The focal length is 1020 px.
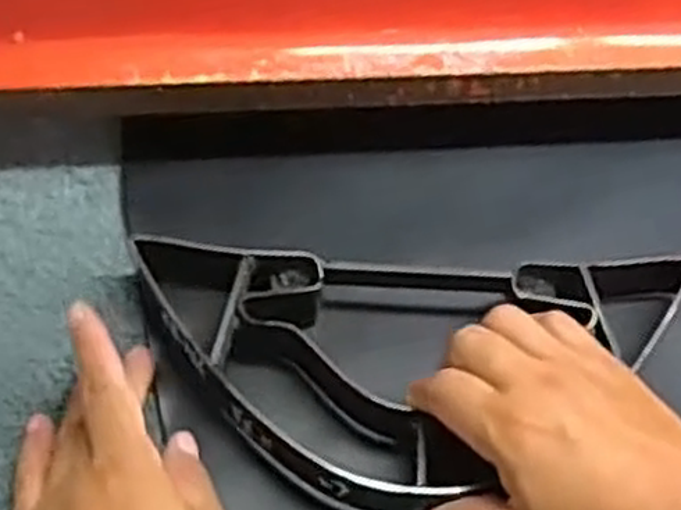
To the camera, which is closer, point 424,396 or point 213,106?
point 424,396

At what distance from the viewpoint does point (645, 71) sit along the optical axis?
529mm

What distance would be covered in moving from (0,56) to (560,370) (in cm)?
30.7

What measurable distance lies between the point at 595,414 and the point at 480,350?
0.054 meters

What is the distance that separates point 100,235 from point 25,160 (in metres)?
0.060

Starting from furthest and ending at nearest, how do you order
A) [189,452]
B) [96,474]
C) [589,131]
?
[589,131] → [189,452] → [96,474]

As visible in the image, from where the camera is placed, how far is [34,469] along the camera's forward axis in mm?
448

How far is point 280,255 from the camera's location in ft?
1.620

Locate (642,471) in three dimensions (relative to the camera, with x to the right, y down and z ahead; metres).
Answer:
(0.113, 0.081, 0.382)

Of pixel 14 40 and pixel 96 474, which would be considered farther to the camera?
pixel 14 40

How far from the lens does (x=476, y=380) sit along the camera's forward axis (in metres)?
0.416

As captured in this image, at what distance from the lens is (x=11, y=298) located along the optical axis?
0.511 meters

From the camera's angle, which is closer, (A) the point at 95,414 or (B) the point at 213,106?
(A) the point at 95,414

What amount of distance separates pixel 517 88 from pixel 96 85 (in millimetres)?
216

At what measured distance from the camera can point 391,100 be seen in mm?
528

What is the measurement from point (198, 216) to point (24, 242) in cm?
8.9

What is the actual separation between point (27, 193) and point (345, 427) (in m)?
0.211

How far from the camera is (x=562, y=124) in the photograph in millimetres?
695

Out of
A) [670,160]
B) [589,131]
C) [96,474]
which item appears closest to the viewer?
[96,474]

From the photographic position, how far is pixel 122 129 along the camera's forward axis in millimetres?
560

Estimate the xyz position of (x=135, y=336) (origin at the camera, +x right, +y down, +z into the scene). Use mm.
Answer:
(-99, 39, 499)

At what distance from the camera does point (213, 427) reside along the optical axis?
0.480m

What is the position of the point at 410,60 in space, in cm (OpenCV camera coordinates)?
(3.6, -9.9, 51.9)
